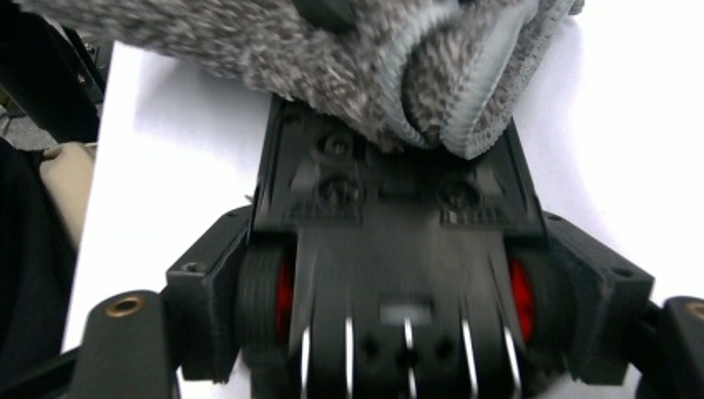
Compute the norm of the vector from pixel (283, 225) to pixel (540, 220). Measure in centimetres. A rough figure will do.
~5cm
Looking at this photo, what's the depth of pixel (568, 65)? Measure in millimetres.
~144mm
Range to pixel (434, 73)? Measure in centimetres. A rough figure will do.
~8cm
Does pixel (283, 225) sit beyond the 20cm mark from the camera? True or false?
false
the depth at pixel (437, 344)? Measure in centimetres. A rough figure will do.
~6cm
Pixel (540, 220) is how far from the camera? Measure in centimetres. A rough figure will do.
~8cm
